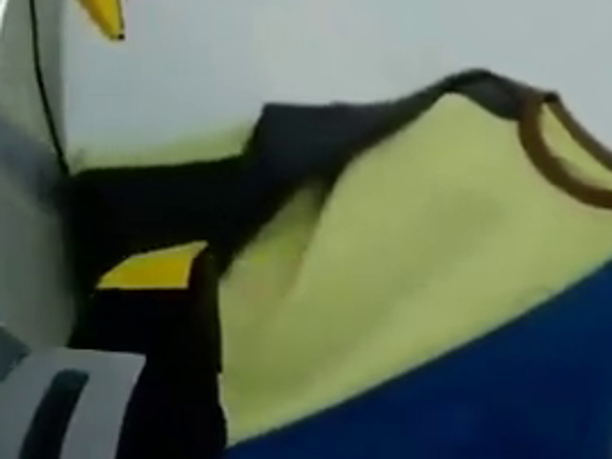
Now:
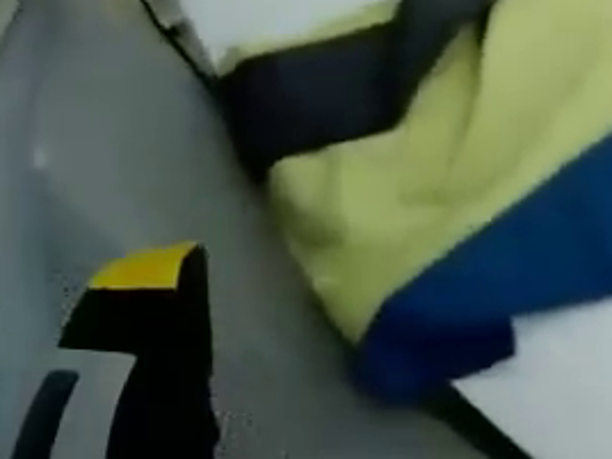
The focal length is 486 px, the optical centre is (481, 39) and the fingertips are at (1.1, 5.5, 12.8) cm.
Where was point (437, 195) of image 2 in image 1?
[235, 376]
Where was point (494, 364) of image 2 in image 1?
out of view
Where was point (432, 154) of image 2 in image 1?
[240, 328]
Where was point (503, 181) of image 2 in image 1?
[320, 377]
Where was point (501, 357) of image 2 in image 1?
out of view
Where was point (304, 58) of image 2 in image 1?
[145, 181]
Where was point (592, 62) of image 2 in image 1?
[453, 251]
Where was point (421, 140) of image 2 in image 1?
[233, 310]
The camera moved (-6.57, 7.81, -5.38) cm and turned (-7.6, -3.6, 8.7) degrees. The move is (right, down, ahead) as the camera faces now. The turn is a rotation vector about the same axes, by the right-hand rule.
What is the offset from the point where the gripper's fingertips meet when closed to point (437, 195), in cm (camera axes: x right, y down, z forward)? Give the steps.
Match in image 1: (235, 376)
Lens distortion: too large to triangulate
Depth ≈ 26.5 cm
Right of the camera ≈ -2.5 cm
Down from the camera ≈ 8.8 cm
From the fingertips = (right, down, depth) − fingertips = (-2.5, 8.8, 26.5) − (1.1, 5.5, 12.8) = (-3.6, 3.3, 13.7) cm
Would the fingertips close on that exact spot? no
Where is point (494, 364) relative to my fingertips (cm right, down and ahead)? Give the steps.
Match in image 1: out of view, so can't triangulate
Depth ≈ 19.6 cm
Right of the camera ≈ 0.6 cm
Down from the camera ≈ 15.7 cm
From the fingertips = (right, down, depth) − fingertips = (0.6, 15.7, 19.6) − (1.1, 5.5, 12.8) = (-0.5, 10.2, 6.8) cm
Would the fingertips close on that exact spot? no
